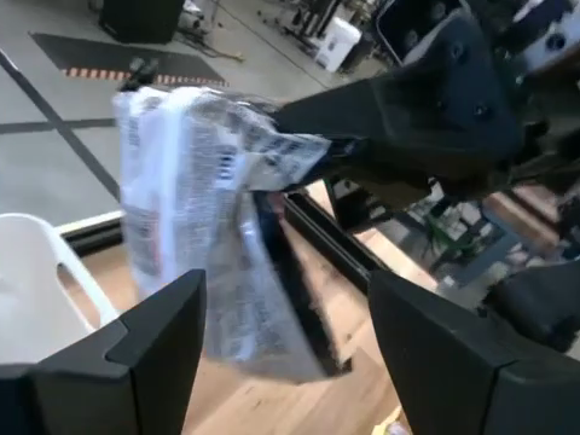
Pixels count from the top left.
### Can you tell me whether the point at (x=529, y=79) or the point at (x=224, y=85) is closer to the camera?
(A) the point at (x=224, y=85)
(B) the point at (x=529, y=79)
B

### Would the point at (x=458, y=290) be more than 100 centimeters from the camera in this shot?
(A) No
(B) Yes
A

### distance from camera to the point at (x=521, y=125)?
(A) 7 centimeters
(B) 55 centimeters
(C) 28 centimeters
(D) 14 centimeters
D

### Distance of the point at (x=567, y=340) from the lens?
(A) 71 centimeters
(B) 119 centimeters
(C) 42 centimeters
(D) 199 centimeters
C

